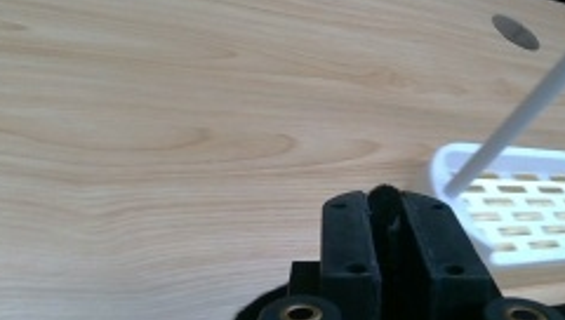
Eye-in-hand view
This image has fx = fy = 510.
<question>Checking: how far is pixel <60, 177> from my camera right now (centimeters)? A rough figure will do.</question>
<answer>20 centimeters</answer>
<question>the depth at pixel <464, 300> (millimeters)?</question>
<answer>73 millimeters</answer>
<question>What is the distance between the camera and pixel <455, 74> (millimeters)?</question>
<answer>358 millimeters</answer>
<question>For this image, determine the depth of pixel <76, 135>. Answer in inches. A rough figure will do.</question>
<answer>9 inches</answer>
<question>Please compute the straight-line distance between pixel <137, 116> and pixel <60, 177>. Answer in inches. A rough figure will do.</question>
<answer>2 inches</answer>
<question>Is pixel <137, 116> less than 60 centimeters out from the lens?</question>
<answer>yes</answer>
